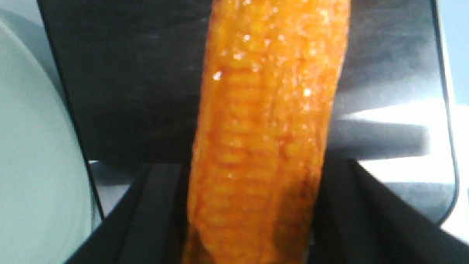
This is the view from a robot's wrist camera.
Query: What lateral correction lines the TCP up with the corn located at (276, 44) (millimetres)? Leave out the unit. Positive means right.
Result: 6
Query: For a student exercise: find the displacement, in the gripper frame, from the fingertips to the plate located at (43, 200). In millimetres, please. Leave out the unit. Count right and up and forward as positive.
Result: [-103, -51, 63]
Query: In the robot's wrist image, does the tool tip move up or down to aim at the corn located at (276, 44)?
Result: up
